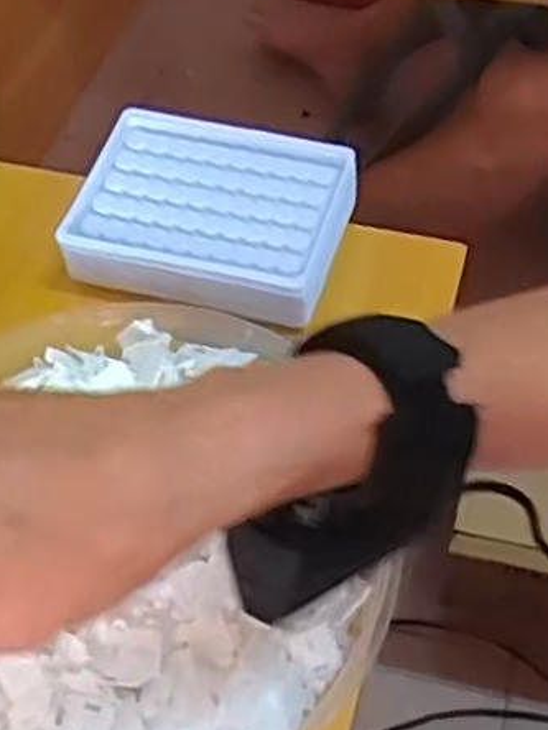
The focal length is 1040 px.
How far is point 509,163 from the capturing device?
874mm

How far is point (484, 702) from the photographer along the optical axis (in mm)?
895

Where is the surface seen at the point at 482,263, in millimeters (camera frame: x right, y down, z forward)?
(220, -107, 1081)

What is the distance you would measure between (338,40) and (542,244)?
0.461 metres

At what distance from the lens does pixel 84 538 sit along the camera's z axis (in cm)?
24.9

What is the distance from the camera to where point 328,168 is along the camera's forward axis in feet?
1.781

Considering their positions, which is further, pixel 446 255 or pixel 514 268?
pixel 514 268

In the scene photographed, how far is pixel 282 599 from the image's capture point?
1.038 ft

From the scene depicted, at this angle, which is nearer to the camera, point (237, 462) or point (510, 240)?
point (237, 462)

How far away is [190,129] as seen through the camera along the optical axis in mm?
561

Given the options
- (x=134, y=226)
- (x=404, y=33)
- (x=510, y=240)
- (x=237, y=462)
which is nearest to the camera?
(x=237, y=462)

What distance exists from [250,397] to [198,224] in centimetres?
27.3

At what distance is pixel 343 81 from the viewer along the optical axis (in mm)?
1413

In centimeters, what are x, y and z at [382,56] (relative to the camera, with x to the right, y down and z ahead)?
(14.2, -40.1, 134.2)

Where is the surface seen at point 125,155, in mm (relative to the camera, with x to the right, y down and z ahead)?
(-78, -112, 562)

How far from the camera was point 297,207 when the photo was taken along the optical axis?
53.2 cm

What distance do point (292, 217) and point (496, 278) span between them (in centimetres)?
60.1

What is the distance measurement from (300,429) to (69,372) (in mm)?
236

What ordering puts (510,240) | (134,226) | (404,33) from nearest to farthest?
(134,226), (510,240), (404,33)

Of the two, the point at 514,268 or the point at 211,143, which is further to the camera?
the point at 514,268

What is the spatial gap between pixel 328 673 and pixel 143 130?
0.307m

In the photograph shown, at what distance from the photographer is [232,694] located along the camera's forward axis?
15.36 inches

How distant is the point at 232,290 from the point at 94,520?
0.903 feet
